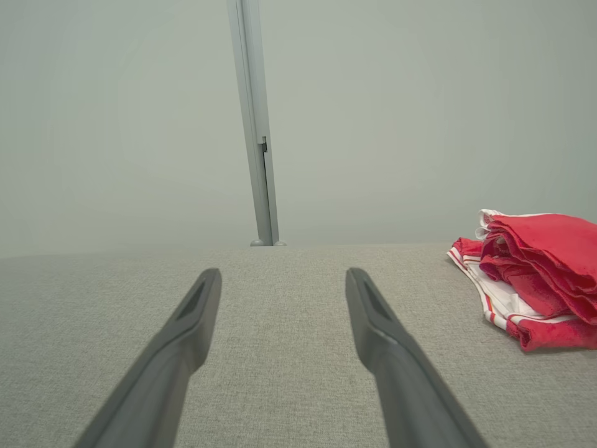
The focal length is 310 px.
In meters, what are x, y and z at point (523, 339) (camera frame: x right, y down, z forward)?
(0.183, 0.094, 0.252)

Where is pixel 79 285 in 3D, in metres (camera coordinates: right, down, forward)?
(-0.291, 0.082, 0.381)

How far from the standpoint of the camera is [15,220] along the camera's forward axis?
863mm

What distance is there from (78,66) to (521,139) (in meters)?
0.997

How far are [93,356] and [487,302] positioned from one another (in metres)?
0.377

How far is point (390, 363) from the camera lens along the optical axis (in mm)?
71

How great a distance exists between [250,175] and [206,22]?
1.079 feet

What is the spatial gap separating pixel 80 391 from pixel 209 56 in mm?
676

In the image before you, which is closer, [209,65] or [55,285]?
[55,285]

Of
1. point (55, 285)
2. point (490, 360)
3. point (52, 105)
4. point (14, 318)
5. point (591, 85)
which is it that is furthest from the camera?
point (52, 105)

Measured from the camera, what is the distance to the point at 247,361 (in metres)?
0.244

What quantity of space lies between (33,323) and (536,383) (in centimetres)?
46.8

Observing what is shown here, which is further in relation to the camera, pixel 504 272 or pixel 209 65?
pixel 209 65

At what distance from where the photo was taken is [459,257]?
0.401 meters

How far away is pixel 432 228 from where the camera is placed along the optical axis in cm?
76.9

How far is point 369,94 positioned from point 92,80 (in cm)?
63.6

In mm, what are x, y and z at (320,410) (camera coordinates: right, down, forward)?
(15, 128, 202)

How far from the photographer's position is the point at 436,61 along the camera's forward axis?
643mm

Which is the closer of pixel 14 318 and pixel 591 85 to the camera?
pixel 14 318

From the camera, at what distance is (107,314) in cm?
31.3

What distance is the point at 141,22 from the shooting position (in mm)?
663

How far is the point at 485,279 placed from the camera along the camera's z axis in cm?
34.6

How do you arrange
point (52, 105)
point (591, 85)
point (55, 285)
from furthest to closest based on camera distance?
1. point (52, 105)
2. point (591, 85)
3. point (55, 285)
